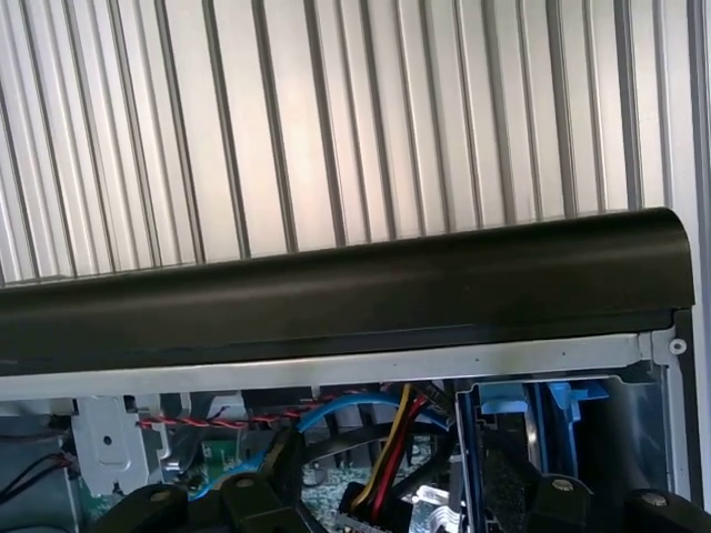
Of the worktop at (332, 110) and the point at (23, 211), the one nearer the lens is the worktop at (332, 110).
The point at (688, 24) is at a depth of 27 centimeters.
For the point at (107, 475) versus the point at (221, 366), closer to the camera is the point at (221, 366).
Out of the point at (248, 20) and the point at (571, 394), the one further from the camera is the point at (248, 20).
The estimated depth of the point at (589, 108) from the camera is 29 centimeters.
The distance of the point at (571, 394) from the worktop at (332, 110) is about 25 centimeters.
